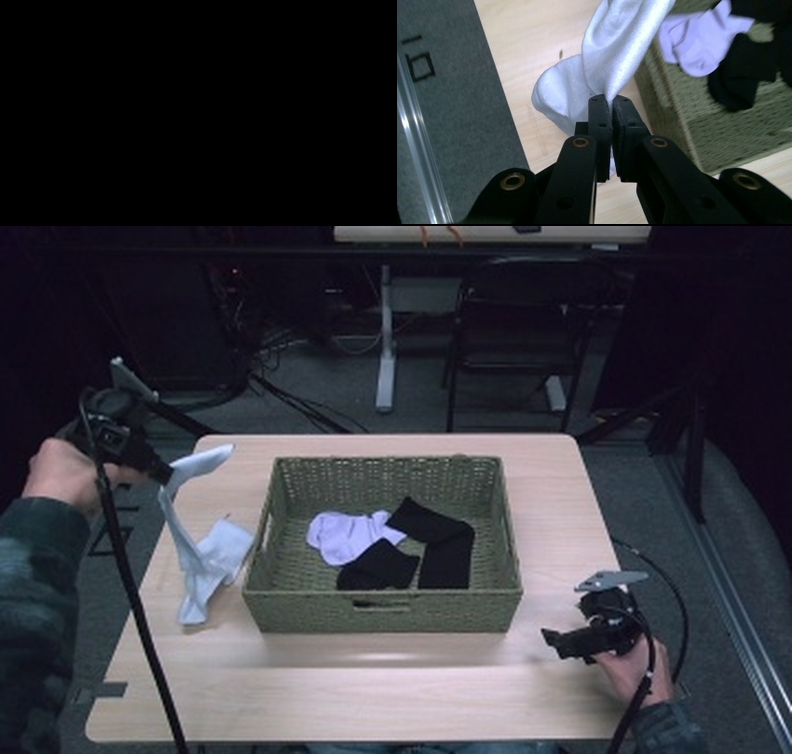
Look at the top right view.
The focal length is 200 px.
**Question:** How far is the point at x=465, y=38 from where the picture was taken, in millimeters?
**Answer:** 969

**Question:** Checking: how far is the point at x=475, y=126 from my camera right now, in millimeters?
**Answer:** 955

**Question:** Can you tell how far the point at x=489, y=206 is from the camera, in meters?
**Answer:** 0.051

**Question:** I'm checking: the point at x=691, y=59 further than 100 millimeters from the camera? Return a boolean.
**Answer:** true

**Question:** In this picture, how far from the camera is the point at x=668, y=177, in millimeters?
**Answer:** 59

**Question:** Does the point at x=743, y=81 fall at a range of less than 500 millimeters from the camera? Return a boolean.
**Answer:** true

